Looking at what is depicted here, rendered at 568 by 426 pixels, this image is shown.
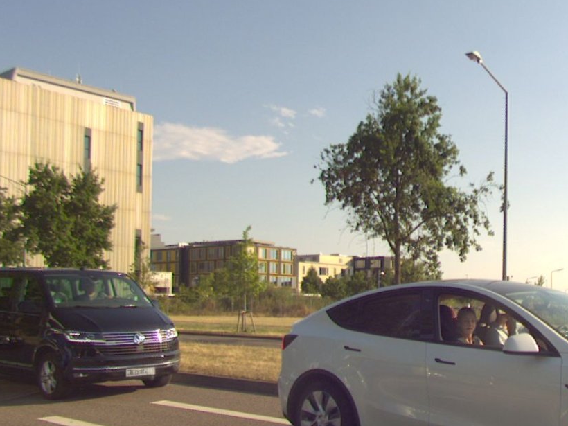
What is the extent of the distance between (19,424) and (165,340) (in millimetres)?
2639

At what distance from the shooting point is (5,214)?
5692 cm

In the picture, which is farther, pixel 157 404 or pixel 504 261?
pixel 504 261

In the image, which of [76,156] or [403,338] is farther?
[76,156]

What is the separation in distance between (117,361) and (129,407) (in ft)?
3.00

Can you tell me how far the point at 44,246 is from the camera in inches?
1904

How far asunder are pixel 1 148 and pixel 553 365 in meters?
80.6

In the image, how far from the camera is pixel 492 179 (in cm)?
2820

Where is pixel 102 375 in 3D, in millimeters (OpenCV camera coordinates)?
(-2520, 2257, 10342)

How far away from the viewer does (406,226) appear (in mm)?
31023

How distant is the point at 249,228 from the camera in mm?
36246

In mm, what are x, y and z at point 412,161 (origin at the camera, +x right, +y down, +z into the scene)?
(5026, -1989, 26976)

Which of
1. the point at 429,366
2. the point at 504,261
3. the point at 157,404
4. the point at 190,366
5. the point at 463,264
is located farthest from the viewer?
the point at 463,264

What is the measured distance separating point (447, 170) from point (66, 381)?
71.3 feet

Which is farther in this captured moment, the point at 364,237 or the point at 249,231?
the point at 249,231

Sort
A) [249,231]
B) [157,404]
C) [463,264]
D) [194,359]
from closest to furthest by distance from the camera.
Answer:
[157,404] → [194,359] → [463,264] → [249,231]

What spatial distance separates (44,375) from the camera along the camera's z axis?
10.8 meters

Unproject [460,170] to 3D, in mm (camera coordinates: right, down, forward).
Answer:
(7449, -1835, 28871)

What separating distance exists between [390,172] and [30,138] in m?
62.7

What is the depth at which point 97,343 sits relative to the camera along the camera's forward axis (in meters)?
10.4

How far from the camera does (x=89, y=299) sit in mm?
12342

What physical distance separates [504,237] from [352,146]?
683 centimetres

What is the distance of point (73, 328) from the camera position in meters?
10.4
